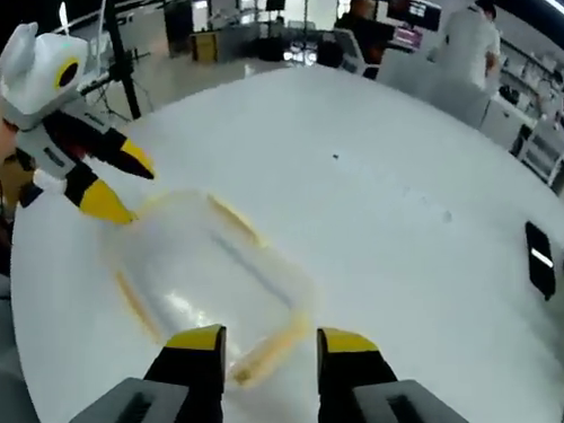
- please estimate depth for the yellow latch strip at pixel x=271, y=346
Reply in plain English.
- From the viewpoint of this photo, the yellow latch strip at pixel x=271, y=346 is 18.5 cm away.
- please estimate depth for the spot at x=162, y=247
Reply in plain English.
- From the viewpoint of this photo, the spot at x=162, y=247 is 25.3 cm away.
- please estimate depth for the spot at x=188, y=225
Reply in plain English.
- From the viewpoint of this photo, the spot at x=188, y=225 is 27.6 cm away.
